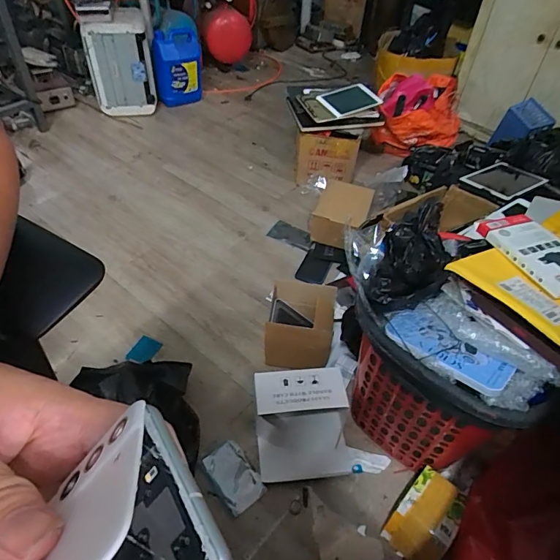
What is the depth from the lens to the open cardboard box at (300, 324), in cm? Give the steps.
Edges: (296, 279), (296, 369)
Actual size across the view ~ 21.3 cm
Size in the image = 369 - 279 = 90 px
Focal length ~ 420 px
Distance from the camera = focal length * actual size / size in the image = 420 * 21.3 / 90 = 99.4 cm
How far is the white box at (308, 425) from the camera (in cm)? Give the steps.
Edges: (302, 369), (302, 480)
Actual size across the view ~ 22.8 cm
Size in the image = 480 - 369 = 111 px
Distance from the camera = focal length * actual size / size in the image = 420 * 22.8 / 111 = 86.3 cm
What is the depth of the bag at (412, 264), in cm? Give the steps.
Edges: (437, 200), (387, 313)
Actual size across the view ~ 19.3 cm
Size in the image = sqrt((437 - 387)**2 + (313 - 200)**2) = 124 px
Distance from the camera = focal length * actual size / size in the image = 420 * 19.3 / 124 = 65.4 cm
